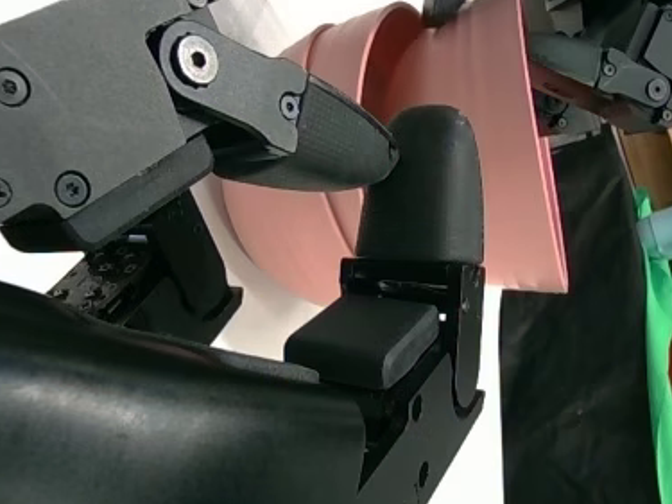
Query: Of point (x=665, y=217) and point (x=669, y=488), which lies nearer to the camera?
A) point (x=669, y=488) B) point (x=665, y=217)
Result: A
Query: If you measured from the camera, would point (x=465, y=311) or point (x=126, y=24) be closer?
A) point (x=126, y=24) B) point (x=465, y=311)
Result: A
Query: Work out whether point (x=294, y=20) or point (x=656, y=413) is the more distant one.
A) point (x=656, y=413) B) point (x=294, y=20)
Result: A
